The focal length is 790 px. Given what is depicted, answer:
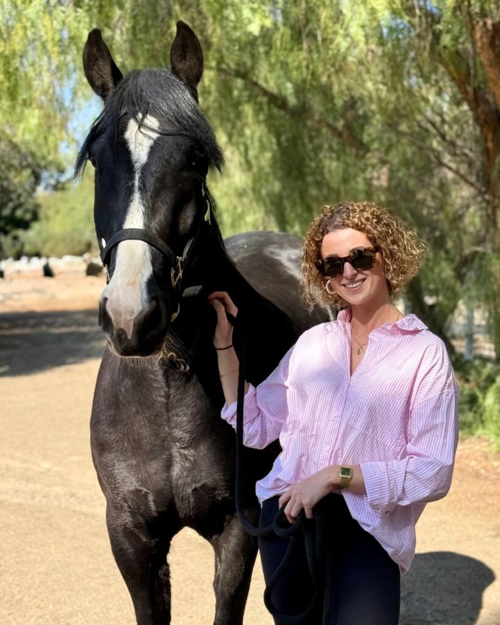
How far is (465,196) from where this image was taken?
8.07 metres

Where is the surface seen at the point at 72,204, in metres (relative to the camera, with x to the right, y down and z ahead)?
(-7.93, -4.83, 35.06)

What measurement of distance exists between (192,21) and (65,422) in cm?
395

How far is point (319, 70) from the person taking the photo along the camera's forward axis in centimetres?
637

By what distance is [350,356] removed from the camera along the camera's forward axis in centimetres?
204

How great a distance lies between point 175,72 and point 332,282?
32.7 inches

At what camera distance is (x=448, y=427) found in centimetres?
183

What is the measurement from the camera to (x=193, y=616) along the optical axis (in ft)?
11.8

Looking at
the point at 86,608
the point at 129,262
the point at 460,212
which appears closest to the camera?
the point at 129,262

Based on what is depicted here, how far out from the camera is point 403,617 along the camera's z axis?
3.58m

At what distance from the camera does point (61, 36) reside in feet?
17.6

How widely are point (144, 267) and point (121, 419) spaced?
69 centimetres

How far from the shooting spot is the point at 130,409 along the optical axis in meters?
2.35

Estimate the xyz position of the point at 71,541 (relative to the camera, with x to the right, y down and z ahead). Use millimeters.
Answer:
(-1038, 1332, 4578)

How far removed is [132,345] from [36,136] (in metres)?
5.72

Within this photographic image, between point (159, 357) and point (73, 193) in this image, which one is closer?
point (159, 357)

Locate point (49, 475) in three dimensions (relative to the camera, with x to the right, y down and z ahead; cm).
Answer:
(-150, 122, 589)

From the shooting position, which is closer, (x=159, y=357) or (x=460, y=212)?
(x=159, y=357)

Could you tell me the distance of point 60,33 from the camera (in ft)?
17.2

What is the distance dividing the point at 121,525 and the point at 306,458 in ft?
2.31

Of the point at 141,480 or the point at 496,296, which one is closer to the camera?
the point at 141,480

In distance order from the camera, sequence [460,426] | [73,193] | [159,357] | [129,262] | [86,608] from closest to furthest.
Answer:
[129,262], [159,357], [86,608], [460,426], [73,193]

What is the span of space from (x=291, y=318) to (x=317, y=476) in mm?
1702
